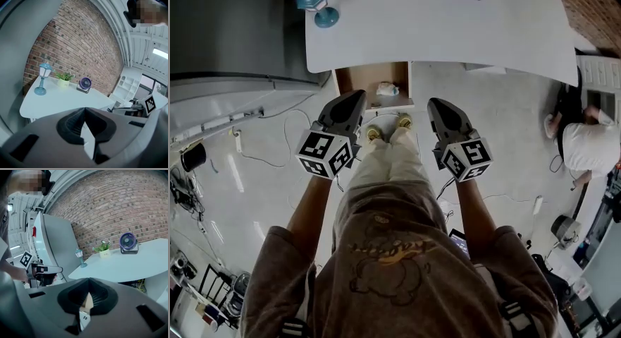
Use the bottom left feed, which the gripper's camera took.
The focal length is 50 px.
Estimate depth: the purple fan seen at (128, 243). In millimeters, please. Its depth is about 317 millimeters.
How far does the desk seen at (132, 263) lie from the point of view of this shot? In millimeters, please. The desk seen at (132, 263) sits about 233 millimeters away.
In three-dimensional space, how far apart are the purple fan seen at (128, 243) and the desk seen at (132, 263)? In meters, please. Estimated: 0.187 meters.
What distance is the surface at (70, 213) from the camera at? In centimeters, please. Its depth is about 83.5 centimeters.
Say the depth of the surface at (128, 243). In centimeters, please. I'd estimate 31.7 centimeters.
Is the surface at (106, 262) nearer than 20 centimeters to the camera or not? no
